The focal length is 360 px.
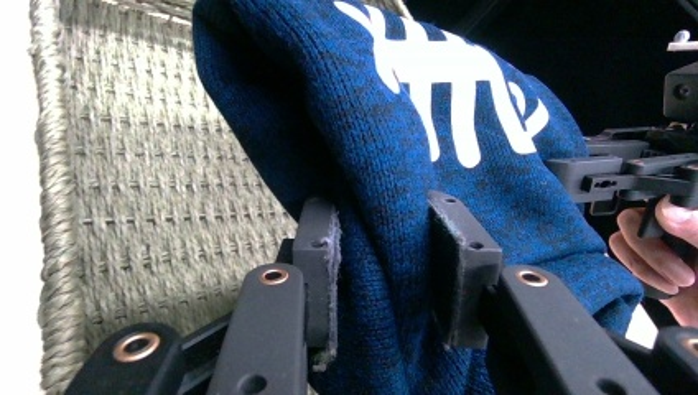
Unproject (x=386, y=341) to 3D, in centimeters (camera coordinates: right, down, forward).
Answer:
(0.9, 3.6, 9.0)

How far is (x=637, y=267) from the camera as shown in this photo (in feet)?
0.85

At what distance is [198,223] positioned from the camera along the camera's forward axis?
239mm

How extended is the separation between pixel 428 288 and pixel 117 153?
8.84 inches

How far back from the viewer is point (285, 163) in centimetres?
10.9

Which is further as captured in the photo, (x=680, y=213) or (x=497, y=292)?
(x=680, y=213)

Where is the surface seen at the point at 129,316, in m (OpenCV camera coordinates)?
(-0.119, 0.064, 0.191)

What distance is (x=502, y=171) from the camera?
158 millimetres

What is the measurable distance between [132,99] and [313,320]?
0.819 ft

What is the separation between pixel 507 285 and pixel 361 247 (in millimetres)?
36

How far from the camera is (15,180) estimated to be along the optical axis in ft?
0.64

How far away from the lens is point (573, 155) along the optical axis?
0.20 metres

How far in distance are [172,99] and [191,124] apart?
0.03 meters

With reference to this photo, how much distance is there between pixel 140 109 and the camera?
0.26 metres

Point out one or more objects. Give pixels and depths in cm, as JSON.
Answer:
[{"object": "blue sweater", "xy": [395, 148], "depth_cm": 8.9}]

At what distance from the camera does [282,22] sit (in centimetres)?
8.4

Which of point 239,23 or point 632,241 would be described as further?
point 632,241
